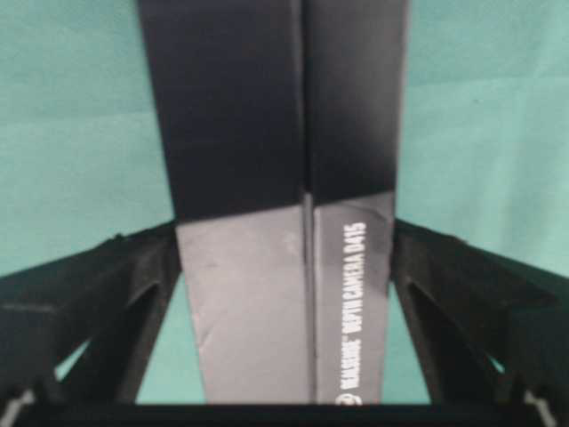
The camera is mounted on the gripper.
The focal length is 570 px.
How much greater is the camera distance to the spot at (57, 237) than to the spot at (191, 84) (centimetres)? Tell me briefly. I'd say 11.3 cm.
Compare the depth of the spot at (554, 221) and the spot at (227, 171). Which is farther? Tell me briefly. The spot at (554, 221) is farther.
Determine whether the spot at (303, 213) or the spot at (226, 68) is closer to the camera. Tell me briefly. The closer one is the spot at (226, 68).
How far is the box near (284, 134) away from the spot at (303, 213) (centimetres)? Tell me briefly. Approximately 2.1 cm.
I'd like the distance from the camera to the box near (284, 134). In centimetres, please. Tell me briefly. I'd say 12.1 cm.
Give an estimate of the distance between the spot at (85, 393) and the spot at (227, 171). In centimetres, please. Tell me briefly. ~5.8 cm
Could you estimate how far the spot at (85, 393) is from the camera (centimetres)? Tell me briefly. I'd estimate 12.4 cm.
